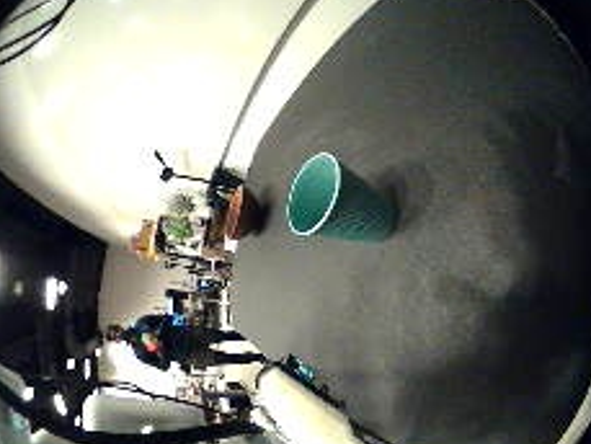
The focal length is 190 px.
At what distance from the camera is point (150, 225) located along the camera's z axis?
2362 mm

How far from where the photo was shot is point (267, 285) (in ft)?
1.610

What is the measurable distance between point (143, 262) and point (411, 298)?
6969 millimetres

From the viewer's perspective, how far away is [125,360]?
131.19 inches

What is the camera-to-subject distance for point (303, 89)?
664 mm

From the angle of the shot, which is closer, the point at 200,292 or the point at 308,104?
the point at 308,104

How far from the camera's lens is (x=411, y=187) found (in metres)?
0.220

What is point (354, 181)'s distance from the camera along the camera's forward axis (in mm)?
177

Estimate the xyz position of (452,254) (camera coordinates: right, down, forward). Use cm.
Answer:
(15.4, 2.7, 15.9)

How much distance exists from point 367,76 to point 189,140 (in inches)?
41.81

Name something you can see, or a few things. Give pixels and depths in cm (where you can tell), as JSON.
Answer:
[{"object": "white wall", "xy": [127, 81]}, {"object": "teal cup", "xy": [339, 200], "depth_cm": 16.0}, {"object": "dark grey tabletop", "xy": [476, 238]}]

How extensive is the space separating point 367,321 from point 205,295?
548.0cm

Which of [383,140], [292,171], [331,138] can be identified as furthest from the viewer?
[292,171]

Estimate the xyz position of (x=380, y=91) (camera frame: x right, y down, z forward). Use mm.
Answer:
(153, -234, 302)

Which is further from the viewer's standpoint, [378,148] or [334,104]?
[334,104]

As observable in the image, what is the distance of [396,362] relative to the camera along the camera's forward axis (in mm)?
165

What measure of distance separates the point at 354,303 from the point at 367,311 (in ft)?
0.078

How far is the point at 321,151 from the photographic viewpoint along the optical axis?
429 mm
